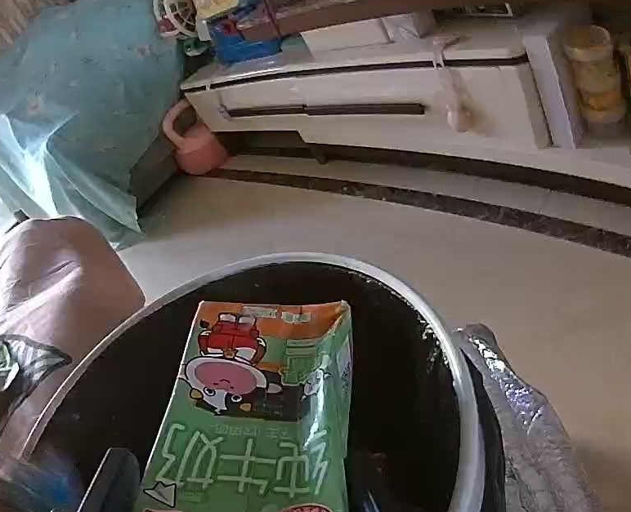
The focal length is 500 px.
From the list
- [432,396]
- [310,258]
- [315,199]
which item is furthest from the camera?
[315,199]

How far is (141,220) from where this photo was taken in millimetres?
1660

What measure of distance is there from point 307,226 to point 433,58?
1.673ft

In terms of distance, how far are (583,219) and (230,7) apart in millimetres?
1033

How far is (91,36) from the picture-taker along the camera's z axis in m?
1.51

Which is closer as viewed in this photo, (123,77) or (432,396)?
(432,396)

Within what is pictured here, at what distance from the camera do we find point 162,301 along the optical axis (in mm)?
251

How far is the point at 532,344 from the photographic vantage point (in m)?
0.71

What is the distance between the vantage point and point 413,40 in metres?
0.94

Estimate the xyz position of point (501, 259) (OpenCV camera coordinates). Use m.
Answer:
(0.332, -0.003, 0.859)

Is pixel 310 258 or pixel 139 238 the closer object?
pixel 310 258

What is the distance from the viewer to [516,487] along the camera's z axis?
1.219 ft

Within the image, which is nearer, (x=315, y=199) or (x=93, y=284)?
(x=93, y=284)

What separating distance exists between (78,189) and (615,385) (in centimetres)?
148.9

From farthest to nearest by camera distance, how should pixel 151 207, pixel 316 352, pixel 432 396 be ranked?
pixel 151 207
pixel 432 396
pixel 316 352

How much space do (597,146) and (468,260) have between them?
327mm

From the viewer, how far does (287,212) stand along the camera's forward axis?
1.29 meters

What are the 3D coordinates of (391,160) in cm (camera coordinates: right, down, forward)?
(18.8, -23.3, 120.4)

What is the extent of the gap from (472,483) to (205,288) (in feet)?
0.54

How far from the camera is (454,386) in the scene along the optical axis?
0.15m

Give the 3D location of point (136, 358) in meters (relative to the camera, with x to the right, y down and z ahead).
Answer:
(-0.092, 0.052, 0.244)

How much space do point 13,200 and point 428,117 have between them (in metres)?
1.81

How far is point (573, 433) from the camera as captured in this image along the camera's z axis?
0.57m
